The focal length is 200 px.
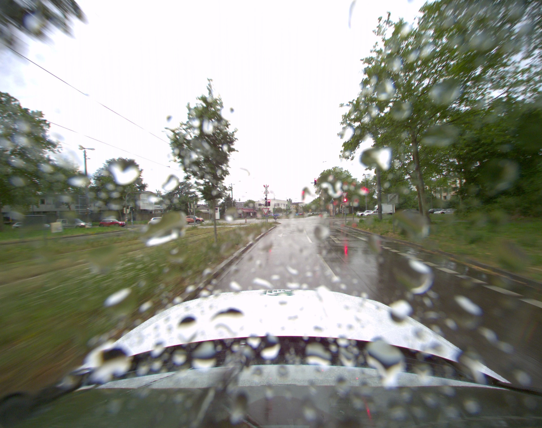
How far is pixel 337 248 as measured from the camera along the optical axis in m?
8.64

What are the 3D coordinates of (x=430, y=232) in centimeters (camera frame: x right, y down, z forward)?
(789, 98, 1030)

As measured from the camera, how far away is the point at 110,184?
46646mm

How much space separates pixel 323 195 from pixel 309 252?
198ft

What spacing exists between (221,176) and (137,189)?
62.8 metres

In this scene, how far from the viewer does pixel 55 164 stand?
29155 millimetres

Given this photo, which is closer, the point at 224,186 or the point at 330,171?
the point at 224,186

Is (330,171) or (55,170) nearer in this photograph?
(55,170)

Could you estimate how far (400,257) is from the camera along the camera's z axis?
271 inches

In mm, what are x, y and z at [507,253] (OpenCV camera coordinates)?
(6781, 1173, 5907)

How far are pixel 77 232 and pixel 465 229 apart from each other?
28.1 metres

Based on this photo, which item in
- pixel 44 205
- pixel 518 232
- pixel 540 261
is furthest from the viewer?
pixel 44 205

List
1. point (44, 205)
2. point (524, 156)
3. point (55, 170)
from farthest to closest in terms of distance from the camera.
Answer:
1. point (44, 205)
2. point (55, 170)
3. point (524, 156)

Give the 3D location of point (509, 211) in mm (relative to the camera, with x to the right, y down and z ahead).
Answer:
(16829, -120, 14526)

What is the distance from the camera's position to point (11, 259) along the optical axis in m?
7.67

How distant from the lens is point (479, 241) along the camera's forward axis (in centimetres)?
745

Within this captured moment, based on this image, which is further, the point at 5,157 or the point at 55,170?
the point at 55,170

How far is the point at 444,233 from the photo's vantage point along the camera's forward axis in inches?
380

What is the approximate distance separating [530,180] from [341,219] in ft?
50.4

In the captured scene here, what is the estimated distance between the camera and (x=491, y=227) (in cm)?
985

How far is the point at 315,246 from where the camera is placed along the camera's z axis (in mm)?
9316

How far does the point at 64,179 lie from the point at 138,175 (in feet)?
99.3

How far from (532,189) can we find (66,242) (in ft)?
92.3
